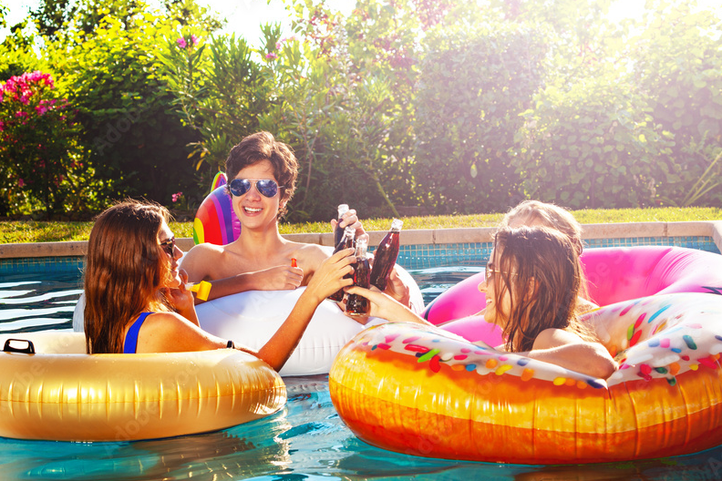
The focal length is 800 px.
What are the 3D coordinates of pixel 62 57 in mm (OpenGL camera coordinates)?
(-4777, 2925, -13045)

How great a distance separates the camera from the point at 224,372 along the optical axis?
369cm

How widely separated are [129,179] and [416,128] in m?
4.33

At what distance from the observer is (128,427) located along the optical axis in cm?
354

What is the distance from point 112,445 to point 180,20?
55.7 feet

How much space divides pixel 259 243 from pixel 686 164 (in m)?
7.92

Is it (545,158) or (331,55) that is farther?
(331,55)

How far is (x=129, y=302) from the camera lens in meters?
3.65

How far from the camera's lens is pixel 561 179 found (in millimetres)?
10648

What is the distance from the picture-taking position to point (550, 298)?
3212mm

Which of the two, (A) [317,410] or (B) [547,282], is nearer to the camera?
(B) [547,282]

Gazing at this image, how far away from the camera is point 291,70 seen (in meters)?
10.5

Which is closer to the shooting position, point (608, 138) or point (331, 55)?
point (608, 138)

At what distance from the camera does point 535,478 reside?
301 centimetres

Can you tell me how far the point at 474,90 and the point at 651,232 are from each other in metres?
4.01

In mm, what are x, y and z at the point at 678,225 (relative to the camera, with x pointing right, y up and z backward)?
(3247, 154, -8092)

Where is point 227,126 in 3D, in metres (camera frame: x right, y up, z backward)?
(-1.77, 1.52, -10.73)

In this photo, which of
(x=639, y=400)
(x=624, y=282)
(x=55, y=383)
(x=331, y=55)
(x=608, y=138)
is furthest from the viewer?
(x=331, y=55)

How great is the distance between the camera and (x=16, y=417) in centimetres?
357

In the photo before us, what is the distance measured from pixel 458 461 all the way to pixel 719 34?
983 centimetres

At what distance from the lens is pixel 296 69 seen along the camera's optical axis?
34.3 feet

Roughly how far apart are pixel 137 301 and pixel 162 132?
8.46 metres

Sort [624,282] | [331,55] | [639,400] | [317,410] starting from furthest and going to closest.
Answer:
[331,55], [624,282], [317,410], [639,400]
